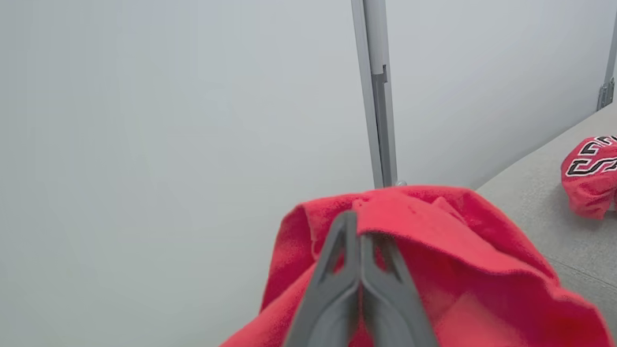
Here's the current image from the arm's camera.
Operator: Estimate the distance between the camera and pixel column 126, row 175. (in centimetres)
Robot: around 54.4 cm
Operator: Which is the more faraway one, pixel column 470, row 136 or pixel column 438, row 61?
Robot: pixel column 470, row 136
Operator: I need to know which is nearer the camera, pixel column 46, row 54 or pixel column 529, row 87.
Robot: pixel column 46, row 54
Operator: Please verify whether the lens is less than 93 cm from pixel column 192, row 312.
Robot: yes
